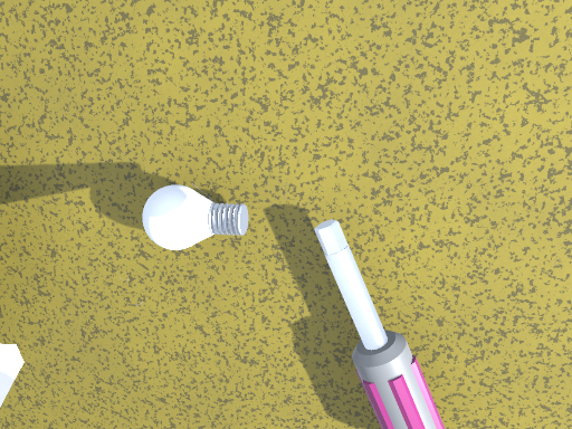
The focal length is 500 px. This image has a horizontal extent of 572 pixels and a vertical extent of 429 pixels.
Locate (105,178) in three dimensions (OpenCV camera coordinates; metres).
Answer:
(-0.073, -0.015, 0.204)

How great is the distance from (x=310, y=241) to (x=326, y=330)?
40mm

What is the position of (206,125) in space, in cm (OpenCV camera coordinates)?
(-3.0, -3.3, 18.7)

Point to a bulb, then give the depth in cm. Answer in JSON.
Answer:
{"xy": [189, 218], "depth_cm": 17.8}

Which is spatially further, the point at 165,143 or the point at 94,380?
the point at 94,380

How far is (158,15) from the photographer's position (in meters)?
0.177

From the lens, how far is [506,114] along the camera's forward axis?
0.165 meters

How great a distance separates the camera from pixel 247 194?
193 millimetres

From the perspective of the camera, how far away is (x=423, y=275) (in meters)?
0.190

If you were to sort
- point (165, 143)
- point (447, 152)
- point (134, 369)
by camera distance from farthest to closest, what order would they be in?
point (134, 369), point (165, 143), point (447, 152)

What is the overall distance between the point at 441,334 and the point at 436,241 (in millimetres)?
39

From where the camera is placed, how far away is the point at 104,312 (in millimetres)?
227

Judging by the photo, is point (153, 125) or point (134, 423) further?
point (134, 423)

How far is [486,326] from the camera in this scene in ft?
0.628

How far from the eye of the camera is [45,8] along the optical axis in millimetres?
185

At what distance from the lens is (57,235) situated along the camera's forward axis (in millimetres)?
218

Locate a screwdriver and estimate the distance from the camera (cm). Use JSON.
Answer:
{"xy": [379, 346], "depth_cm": 18.6}

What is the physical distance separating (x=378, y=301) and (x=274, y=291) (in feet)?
0.137

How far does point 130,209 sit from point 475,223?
5.29 inches
